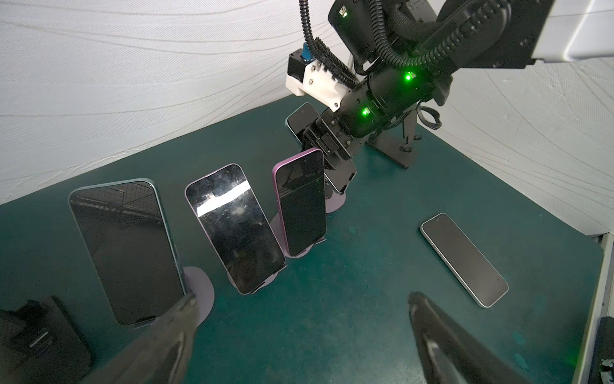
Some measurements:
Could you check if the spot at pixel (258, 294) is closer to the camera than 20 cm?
No.
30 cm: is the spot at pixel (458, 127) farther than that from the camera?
Yes.
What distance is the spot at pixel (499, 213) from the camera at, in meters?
0.45 m.
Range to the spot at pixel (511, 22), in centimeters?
15 cm.
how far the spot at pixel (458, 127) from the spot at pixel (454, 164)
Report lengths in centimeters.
13 cm.
